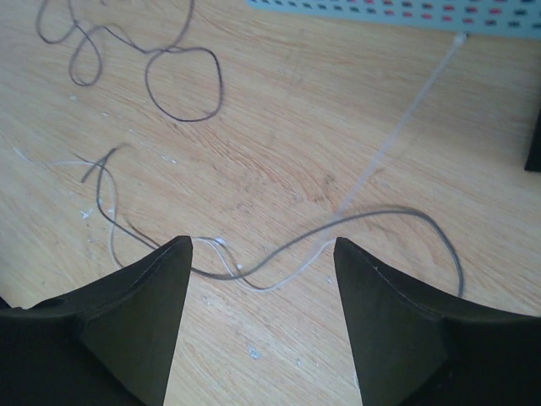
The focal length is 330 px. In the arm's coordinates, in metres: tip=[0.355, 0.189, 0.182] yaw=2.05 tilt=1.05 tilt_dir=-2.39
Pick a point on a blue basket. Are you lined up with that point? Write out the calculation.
Blue basket: pixel (499, 17)
Going straight down, the gripper lands at: (344, 244)
Error right in the image: about 0.122 m
Error up in the image: about 0.159 m
Image right, in the arm's axes = (cos(yaw), sin(yaw)) = (cos(2.05), sin(2.05)) = (-0.461, 0.887)
Image up, in the arm's axes = (-sin(yaw), cos(yaw)) = (-0.887, -0.461)
Move = error right * image right + error up * image up = 0.122 * (-0.461, 0.887) + 0.159 * (-0.887, -0.461) = (-0.197, 0.035) m
Goal = tip + move = (0.355, 0.189) + (-0.197, 0.035) = (0.158, 0.224) m
Distance to move = sqrt((-0.197)^2 + 0.035^2) = 0.200 m
Lined up (within 0.02 m)? 0.200 >= 0.02, so no
